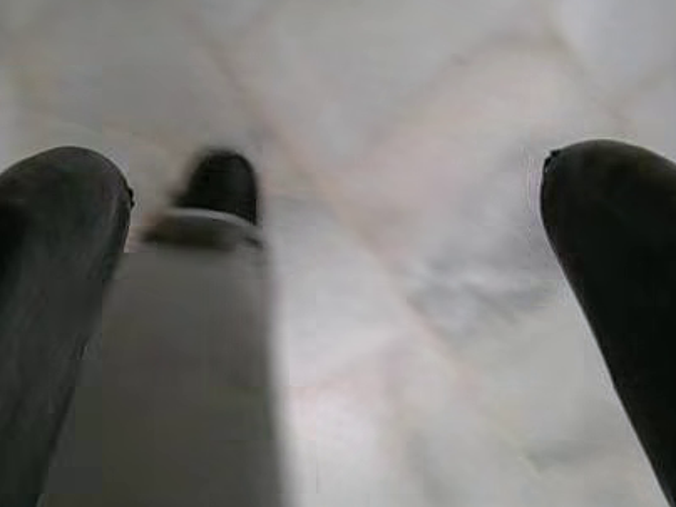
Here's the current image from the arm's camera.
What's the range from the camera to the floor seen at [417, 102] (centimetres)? 58.4 centimetres
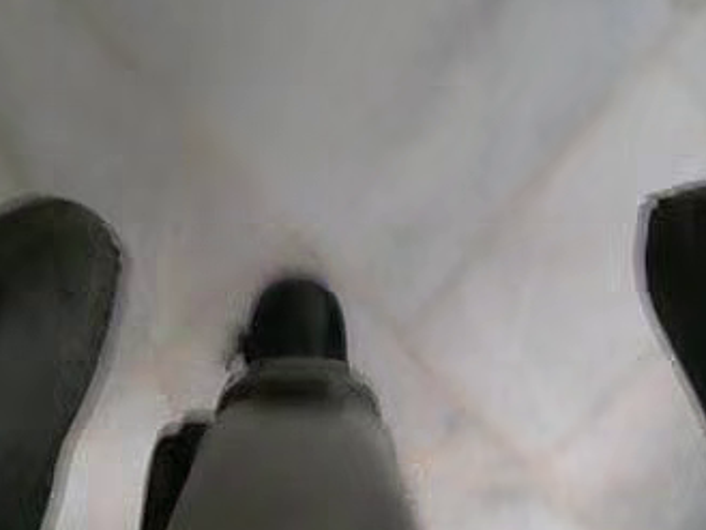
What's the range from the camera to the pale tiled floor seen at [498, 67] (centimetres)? 58.9 centimetres
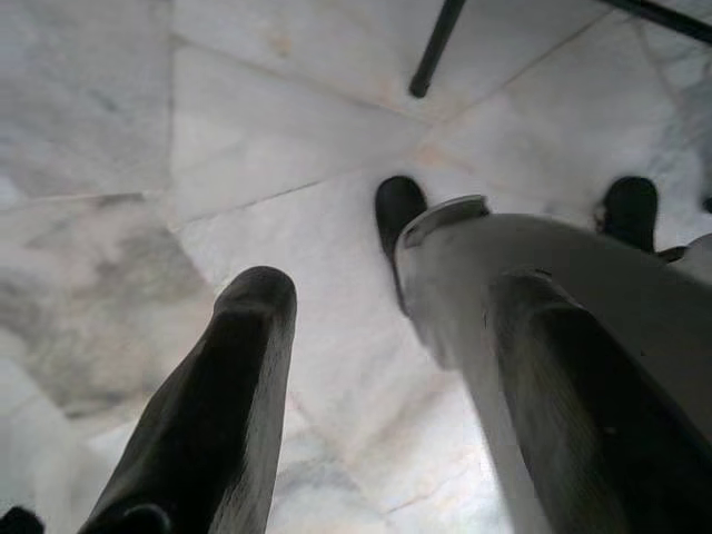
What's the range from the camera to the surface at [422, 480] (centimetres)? 67.0 centimetres
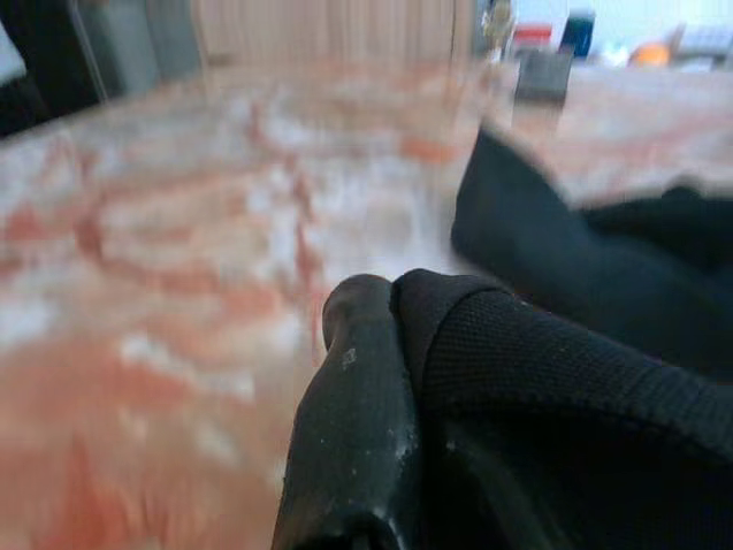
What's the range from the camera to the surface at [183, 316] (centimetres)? 21.9 centimetres
